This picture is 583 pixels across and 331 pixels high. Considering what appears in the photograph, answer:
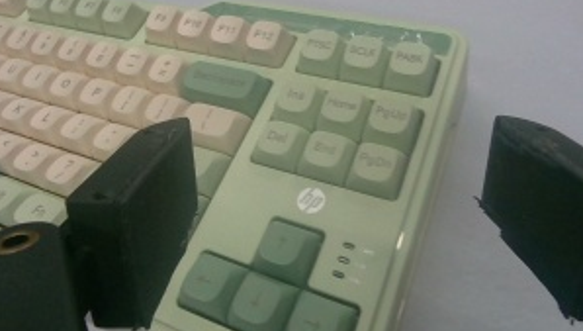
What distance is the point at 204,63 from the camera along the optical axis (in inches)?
7.26

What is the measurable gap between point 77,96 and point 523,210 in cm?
18.5

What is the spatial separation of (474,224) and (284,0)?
0.17 m

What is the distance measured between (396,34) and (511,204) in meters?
0.11

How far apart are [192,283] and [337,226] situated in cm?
5.0

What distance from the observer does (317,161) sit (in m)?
0.15

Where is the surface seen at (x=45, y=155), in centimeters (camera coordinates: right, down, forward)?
(-10.1, -0.4, 17.9)

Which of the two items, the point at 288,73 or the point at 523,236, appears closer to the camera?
the point at 523,236

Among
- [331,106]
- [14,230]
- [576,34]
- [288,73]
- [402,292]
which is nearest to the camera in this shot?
[14,230]

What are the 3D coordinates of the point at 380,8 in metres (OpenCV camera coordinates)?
(0.051, -0.090, 0.240)

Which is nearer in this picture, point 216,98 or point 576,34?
point 216,98

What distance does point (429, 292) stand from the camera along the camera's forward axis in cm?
15.3

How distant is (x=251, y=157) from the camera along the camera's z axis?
0.538 ft

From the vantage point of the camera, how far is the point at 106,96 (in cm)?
19.0

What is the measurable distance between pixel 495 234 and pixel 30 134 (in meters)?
0.20

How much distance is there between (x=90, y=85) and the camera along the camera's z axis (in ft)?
0.64

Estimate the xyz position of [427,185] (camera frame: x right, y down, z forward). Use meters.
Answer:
(0.048, 0.007, 0.147)

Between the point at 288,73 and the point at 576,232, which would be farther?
the point at 288,73

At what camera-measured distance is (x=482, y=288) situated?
15.0 centimetres

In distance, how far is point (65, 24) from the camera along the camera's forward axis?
230 mm

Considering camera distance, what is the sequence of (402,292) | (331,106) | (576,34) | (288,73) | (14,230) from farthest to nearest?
(576,34) → (288,73) → (331,106) → (402,292) → (14,230)

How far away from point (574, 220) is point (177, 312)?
116mm

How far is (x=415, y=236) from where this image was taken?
5.52 inches
